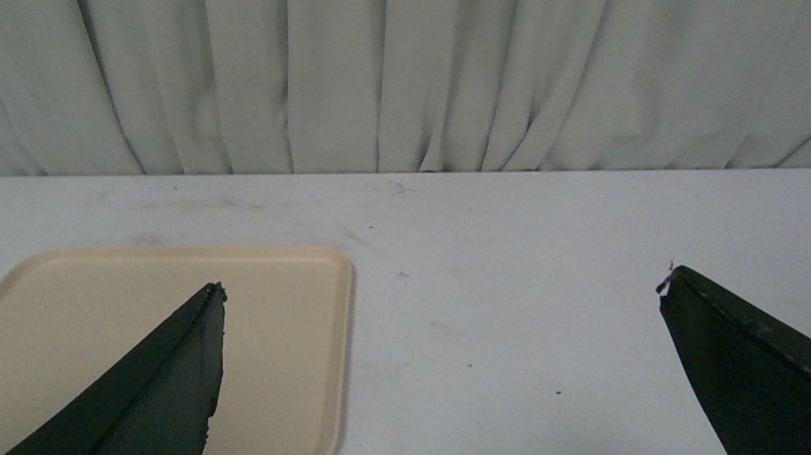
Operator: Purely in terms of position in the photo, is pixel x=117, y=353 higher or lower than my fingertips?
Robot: lower
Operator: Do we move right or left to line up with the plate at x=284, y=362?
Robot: left
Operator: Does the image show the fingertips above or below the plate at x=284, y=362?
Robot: above
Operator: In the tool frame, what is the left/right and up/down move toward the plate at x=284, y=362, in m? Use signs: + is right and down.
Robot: [-0.080, 0.261]
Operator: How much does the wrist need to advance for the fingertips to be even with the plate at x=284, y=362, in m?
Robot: 0.200
